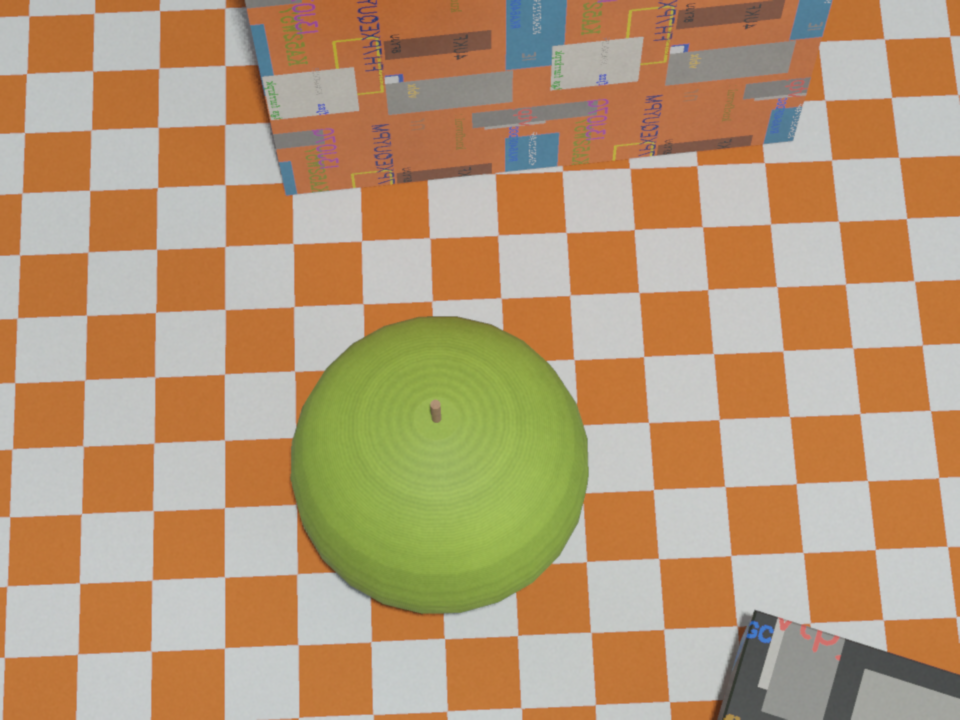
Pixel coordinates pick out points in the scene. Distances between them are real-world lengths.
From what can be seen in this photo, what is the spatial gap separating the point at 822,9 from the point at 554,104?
0.080 metres

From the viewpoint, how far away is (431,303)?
0.632m

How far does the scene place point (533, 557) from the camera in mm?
555

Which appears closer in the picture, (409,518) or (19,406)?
(409,518)

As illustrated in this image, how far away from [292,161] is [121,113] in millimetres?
65

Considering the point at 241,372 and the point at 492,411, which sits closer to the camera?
the point at 492,411

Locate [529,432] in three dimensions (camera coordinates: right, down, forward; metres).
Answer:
(0.012, 0.018, 0.547)

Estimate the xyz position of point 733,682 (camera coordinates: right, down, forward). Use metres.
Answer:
(0.065, 0.082, 0.556)

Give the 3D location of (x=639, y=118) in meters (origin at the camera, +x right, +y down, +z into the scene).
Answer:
(0.046, -0.069, 0.624)

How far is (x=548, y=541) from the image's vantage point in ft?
1.824

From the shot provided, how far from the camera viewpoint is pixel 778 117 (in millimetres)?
634

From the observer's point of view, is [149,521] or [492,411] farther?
[149,521]

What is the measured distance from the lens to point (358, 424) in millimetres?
546

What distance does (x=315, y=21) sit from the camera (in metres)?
0.553

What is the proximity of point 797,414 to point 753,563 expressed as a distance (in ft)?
0.152

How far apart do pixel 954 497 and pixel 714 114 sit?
12.9 cm

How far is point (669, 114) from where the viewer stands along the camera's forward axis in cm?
62.4

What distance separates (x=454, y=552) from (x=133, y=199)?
170mm

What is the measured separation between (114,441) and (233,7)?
144 mm

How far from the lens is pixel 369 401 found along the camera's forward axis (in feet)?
1.795

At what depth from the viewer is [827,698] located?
1.816ft

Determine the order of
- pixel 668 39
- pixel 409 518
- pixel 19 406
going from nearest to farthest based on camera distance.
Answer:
pixel 409 518 → pixel 668 39 → pixel 19 406

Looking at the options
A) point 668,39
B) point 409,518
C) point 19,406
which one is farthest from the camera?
point 19,406
